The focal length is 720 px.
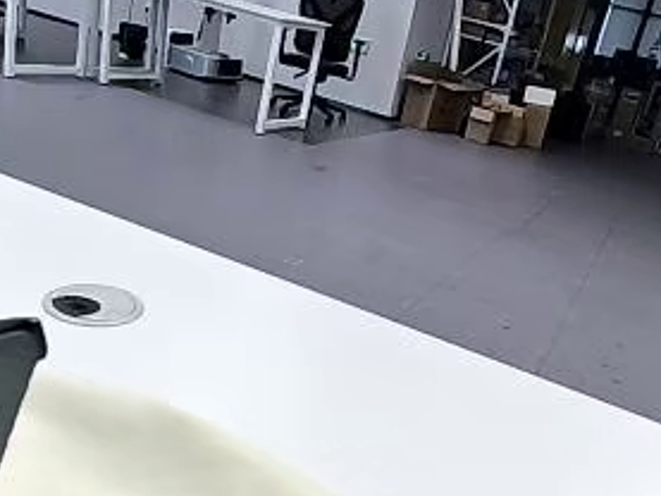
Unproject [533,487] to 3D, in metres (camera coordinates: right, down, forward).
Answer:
(0.103, 0.122, 0.355)

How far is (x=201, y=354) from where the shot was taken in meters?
0.431

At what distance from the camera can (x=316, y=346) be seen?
0.465 m

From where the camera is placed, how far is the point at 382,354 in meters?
0.468

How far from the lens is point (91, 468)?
31.7 cm

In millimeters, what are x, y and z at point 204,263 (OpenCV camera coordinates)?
(-96, 13, 567)

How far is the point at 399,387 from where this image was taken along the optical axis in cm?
43.0

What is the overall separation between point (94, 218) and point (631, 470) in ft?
1.477

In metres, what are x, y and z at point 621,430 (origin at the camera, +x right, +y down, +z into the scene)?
(0.178, 0.111, 0.423)

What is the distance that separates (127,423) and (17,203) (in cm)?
32.5

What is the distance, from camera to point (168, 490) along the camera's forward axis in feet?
1.019

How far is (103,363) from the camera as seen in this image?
404 millimetres

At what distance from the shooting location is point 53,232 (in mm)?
571

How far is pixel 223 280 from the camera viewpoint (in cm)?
54.2
